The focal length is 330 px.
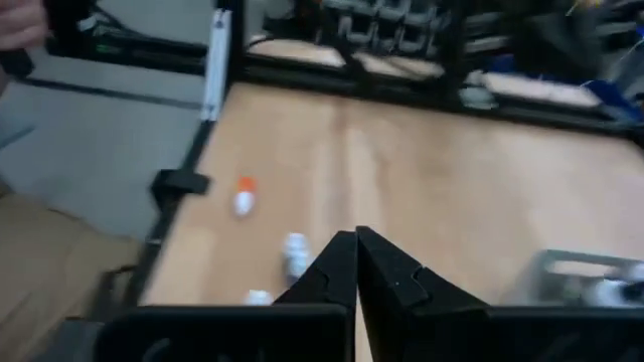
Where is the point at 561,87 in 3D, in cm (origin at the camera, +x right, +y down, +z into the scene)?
(49.4, -19.6, 66.6)

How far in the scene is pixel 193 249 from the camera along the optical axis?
310mm

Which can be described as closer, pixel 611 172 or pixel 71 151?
pixel 611 172

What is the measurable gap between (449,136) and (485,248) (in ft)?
0.679

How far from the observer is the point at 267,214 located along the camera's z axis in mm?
352

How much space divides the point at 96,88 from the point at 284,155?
1751 millimetres

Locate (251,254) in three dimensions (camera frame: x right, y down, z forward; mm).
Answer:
(-70, 70, 316)

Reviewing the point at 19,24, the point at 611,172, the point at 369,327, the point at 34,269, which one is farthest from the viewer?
the point at 611,172

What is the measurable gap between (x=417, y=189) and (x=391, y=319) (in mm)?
368

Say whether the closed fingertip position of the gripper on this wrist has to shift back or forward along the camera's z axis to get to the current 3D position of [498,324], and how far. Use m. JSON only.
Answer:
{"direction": "back", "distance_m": 0.075}

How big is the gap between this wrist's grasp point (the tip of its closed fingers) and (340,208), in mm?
265

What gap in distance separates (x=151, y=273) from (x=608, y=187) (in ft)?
2.024

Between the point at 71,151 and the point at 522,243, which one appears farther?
the point at 71,151

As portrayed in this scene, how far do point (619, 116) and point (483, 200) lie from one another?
0.430 m

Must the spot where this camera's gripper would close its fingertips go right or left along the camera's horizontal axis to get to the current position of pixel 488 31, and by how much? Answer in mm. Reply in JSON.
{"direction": "right", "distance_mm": 159}

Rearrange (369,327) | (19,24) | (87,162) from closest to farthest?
(369,327), (19,24), (87,162)

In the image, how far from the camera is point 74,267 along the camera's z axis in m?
0.474

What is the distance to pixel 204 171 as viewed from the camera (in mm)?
380

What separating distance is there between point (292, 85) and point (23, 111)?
5.420ft

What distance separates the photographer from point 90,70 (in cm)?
177.9

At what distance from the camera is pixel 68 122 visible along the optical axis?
1.478 metres

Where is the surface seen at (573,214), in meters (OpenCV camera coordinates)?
(0.334, 0.043, 0.430)

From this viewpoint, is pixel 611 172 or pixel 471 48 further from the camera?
pixel 611 172

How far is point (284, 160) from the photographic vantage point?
16.33 inches

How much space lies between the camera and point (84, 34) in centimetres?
48.2

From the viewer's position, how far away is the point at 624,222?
43.5cm

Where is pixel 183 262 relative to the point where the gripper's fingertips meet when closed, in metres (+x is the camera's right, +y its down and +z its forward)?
(-0.140, 0.056, 0.190)
